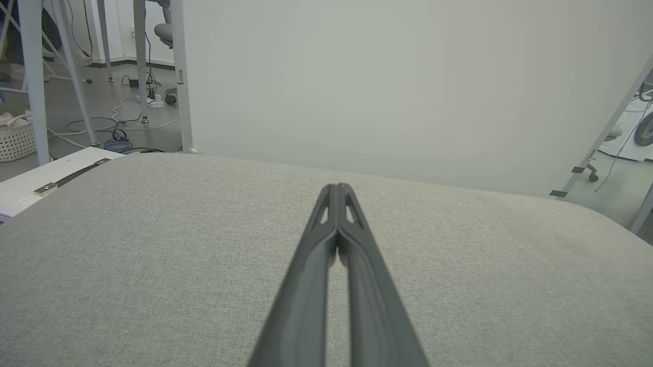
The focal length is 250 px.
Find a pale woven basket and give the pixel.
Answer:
(15, 139)

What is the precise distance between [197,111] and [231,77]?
0.459ft

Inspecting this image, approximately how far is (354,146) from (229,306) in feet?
1.830

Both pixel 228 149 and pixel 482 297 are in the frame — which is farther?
pixel 228 149

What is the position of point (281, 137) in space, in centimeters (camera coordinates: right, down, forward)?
(-12.4, -10.4, 69.8)

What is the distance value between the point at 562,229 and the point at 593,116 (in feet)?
1.596

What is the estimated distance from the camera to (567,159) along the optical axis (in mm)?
732

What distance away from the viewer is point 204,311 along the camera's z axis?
20.9 centimetres

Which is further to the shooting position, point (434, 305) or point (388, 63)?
point (388, 63)

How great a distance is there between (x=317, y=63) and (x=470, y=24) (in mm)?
362

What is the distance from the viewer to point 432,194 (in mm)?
465

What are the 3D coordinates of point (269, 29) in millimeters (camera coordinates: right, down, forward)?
(-129, -333, 568)

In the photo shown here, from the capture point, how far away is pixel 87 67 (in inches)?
86.87

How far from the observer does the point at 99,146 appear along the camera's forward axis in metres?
1.111

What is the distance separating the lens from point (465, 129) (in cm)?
68.5

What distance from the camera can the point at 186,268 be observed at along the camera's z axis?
24.1 centimetres

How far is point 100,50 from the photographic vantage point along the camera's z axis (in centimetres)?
218.1

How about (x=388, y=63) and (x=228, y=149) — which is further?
(x=228, y=149)
